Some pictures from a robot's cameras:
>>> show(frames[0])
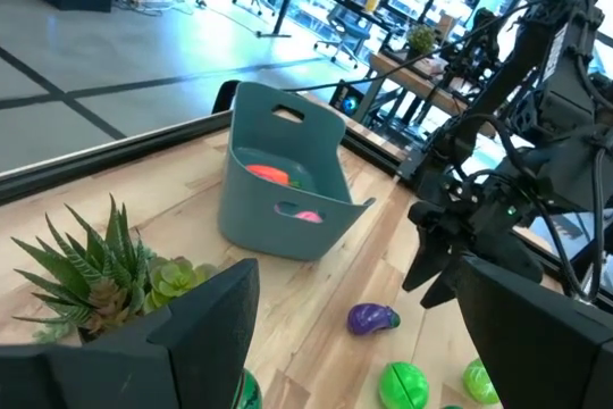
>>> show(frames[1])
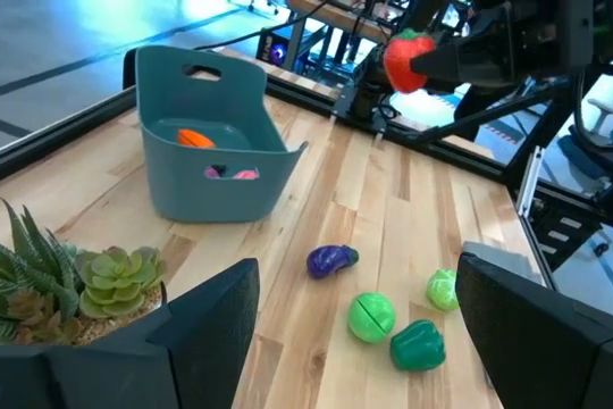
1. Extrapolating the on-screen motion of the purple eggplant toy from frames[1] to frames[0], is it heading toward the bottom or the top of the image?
the bottom
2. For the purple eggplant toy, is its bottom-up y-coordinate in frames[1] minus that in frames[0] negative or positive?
positive
